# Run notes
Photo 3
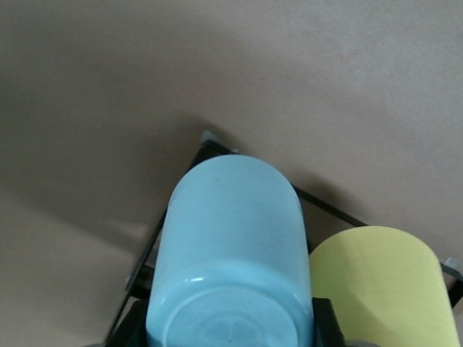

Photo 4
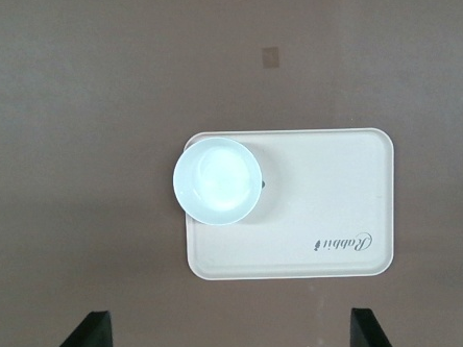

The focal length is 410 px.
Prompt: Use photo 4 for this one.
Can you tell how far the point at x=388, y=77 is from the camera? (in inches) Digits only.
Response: 22.3

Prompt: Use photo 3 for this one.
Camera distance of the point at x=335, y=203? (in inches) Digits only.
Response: 11.4

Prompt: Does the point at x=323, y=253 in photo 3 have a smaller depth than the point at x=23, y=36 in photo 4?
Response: yep

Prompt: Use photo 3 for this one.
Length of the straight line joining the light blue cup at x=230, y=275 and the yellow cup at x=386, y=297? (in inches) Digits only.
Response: 3.4

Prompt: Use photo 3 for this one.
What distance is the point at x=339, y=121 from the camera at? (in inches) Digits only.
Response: 10.6

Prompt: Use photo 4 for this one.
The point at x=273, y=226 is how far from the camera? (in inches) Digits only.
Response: 23.6

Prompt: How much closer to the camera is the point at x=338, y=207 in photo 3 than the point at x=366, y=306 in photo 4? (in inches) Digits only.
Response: 12.3

